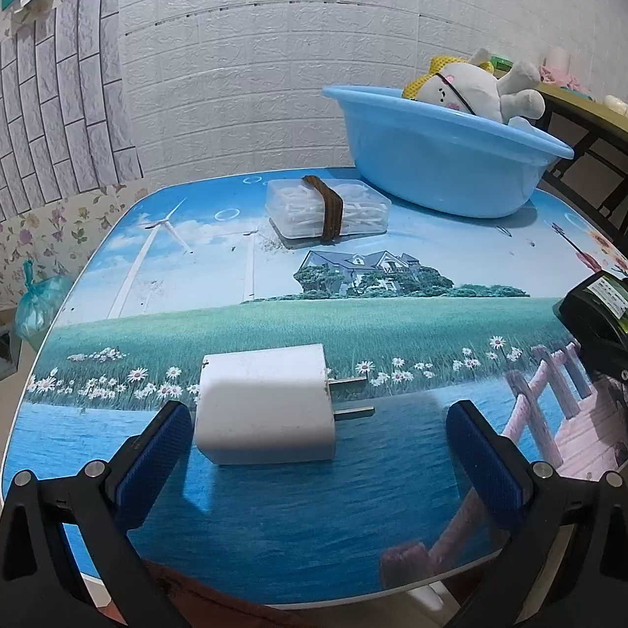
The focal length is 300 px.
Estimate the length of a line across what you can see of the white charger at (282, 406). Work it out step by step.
Physical span: about 4.0 cm
Edge pixels: (278, 347), (286, 462)
Span in pixels = sqrt((286 - 278)^2 + (462 - 347)^2) = 115 px
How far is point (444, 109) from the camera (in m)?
0.15
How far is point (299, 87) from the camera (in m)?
0.54
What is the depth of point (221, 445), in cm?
8.7
